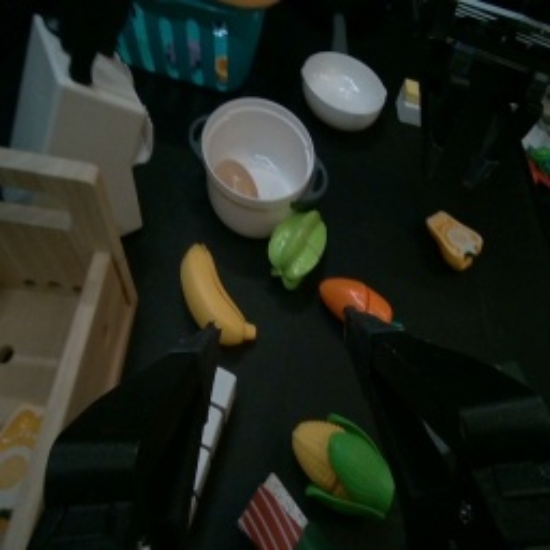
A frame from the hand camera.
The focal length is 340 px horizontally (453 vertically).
> Determine whether pixel column 95, row 478 or pixel column 316, row 462 is closer to the camera. Reply in plain English.
That would be pixel column 95, row 478.
> Would you say pixel column 205, row 316 is behind pixel column 465, row 430, depth-wise, from the camera's view? (yes/no)
Yes
> Which is further off, pixel column 69, row 310 or pixel column 228, row 529? Reply in plain English.
Pixel column 69, row 310 is deeper.
> Where along the depth axis is pixel column 297, row 389, counting from the camera in cm? Reply in plain English.
It's about 28.6 cm away.
> How far from pixel column 297, row 389 is pixel column 205, row 316 in cm? Reply in plain English.
About 9.0 cm apart.
> Between pixel column 465, row 430 and pixel column 228, row 529, how far is it in cm? Reply in plain English.
It's about 21.1 cm.
